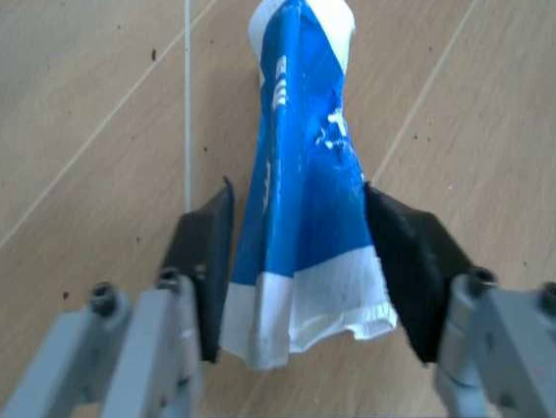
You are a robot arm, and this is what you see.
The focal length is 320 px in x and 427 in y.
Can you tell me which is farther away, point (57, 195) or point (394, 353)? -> Point (57, 195).
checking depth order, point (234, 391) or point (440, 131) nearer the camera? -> Point (234, 391).
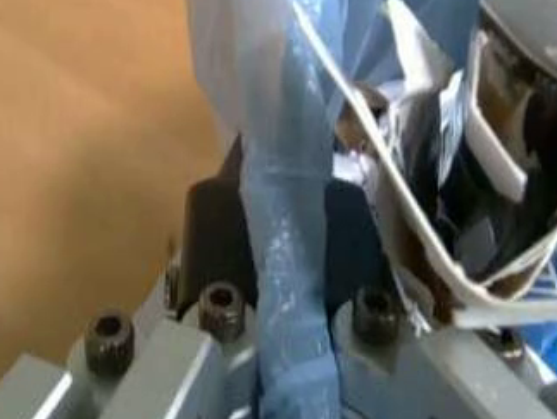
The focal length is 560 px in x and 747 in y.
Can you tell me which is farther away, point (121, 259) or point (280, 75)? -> Point (121, 259).
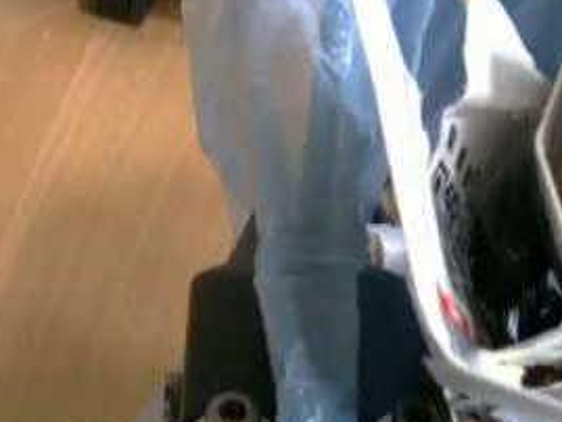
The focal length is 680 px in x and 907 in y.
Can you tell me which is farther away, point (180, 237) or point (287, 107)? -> Point (180, 237).
